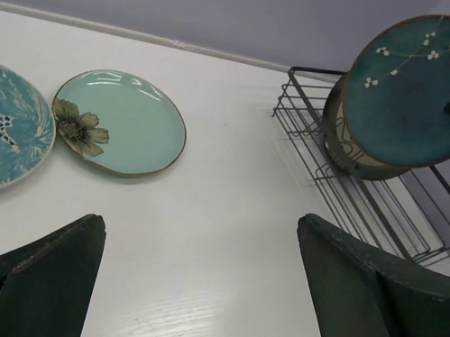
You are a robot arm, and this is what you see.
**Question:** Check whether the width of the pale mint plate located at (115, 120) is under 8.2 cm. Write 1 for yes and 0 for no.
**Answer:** 0

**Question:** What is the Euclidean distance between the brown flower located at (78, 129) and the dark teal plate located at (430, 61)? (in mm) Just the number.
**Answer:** 487

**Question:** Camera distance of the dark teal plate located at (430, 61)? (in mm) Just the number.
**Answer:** 465

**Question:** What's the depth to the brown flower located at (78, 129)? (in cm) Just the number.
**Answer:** 49.1

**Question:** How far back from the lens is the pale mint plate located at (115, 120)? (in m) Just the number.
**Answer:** 0.531

